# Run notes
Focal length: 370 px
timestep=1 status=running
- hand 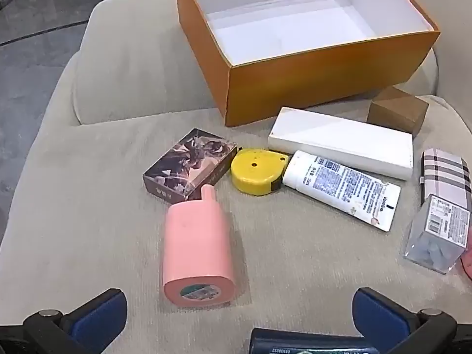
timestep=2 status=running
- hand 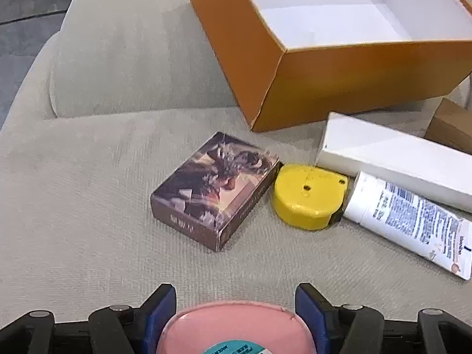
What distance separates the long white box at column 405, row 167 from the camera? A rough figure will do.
Approximately 26 centimeters.
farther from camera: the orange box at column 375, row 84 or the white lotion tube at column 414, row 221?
I'd go with the orange box.
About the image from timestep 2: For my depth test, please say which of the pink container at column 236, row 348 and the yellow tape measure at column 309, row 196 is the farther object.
That would be the yellow tape measure.
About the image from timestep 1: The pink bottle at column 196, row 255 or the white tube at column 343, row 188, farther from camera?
Probably the white tube.
